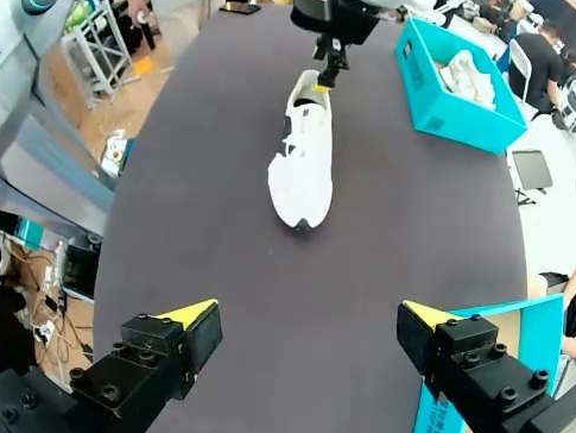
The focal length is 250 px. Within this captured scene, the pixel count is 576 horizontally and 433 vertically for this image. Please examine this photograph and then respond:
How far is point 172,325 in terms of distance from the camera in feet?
0.249

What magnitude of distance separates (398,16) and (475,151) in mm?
2640

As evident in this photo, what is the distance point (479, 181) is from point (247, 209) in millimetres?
542

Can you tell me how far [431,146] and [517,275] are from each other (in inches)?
15.38

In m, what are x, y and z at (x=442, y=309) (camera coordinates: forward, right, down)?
(0.385, 0.288, 0.180)

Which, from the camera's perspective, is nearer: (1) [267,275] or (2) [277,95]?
(1) [267,275]

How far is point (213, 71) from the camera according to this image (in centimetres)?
55.6

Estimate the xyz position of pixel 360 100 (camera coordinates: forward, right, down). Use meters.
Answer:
(0.532, 0.168, -0.277)

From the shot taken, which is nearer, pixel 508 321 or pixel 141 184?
pixel 508 321

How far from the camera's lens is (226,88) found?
1.755 feet

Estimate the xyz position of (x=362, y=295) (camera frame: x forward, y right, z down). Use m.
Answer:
(0.396, 0.125, 0.135)

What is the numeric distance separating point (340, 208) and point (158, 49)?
94.18 inches

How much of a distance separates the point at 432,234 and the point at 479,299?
0.600ft

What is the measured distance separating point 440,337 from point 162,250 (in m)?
0.444

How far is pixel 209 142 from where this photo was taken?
48.4cm

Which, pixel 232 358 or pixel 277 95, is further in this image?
pixel 277 95

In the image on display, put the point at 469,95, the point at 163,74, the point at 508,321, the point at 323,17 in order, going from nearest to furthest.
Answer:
the point at 323,17, the point at 508,321, the point at 469,95, the point at 163,74

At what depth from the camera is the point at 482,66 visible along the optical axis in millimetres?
516

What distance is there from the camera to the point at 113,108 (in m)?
1.476

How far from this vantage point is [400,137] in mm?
502

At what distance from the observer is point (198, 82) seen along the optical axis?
0.543 metres

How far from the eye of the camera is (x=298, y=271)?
40.8 centimetres

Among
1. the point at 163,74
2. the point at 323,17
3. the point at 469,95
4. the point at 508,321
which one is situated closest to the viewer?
the point at 323,17
